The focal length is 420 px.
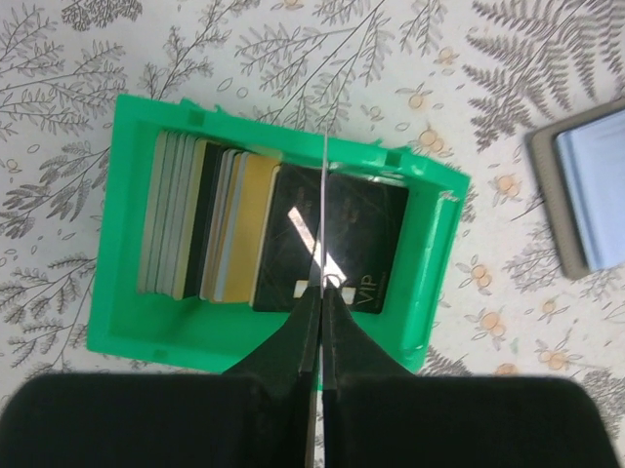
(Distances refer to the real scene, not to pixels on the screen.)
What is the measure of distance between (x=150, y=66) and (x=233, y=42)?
0.05 m

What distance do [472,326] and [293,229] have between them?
0.467ft

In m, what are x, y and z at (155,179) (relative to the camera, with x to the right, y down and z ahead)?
(-0.075, -0.026, 0.203)

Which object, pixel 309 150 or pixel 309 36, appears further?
pixel 309 36

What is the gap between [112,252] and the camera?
19.3cm

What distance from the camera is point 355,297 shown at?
0.880 feet

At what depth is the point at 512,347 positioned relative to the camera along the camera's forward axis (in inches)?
11.34

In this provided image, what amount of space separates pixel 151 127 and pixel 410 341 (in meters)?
0.18

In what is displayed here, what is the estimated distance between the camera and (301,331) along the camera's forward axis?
3.90 inches

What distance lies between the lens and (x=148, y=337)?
203mm

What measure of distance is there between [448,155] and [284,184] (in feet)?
0.35

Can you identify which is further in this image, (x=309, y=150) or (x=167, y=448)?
(x=309, y=150)

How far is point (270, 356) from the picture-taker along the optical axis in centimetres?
8.4

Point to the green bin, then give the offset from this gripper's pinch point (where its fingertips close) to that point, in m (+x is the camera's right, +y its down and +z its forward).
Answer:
(123,292), offset (-0.093, 0.008, 0.053)

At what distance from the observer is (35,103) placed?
0.841 feet

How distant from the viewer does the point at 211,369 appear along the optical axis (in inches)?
7.83

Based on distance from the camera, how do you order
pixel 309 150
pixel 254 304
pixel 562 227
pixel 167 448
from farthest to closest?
pixel 562 227 > pixel 254 304 > pixel 309 150 > pixel 167 448

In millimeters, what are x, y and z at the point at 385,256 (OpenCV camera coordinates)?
(46, 15, 266)
